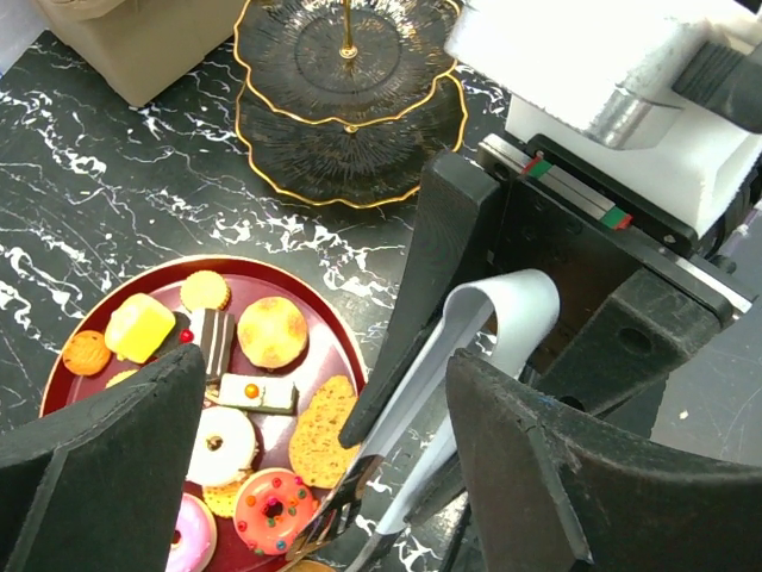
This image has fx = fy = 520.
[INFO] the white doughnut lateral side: left
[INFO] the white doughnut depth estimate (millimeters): 444
